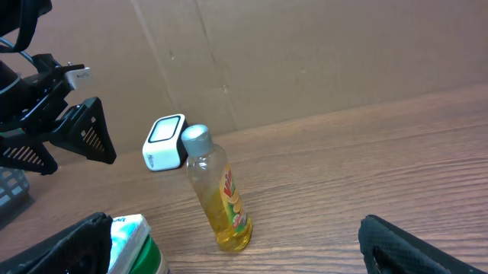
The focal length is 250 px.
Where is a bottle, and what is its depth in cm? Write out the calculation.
Position in the image: (209, 171)
Opposite edges: (196, 195), (233, 181)
Span in the image = √((233 − 196)² + (195 − 181)²) = 40 px
True span ≈ 4.6 cm
Depth = focal length × true span ÷ span in the image = 250 × 4.6 ÷ 40 = 28.8 cm
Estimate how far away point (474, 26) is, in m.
0.48
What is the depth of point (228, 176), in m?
0.29
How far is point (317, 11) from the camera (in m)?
0.51
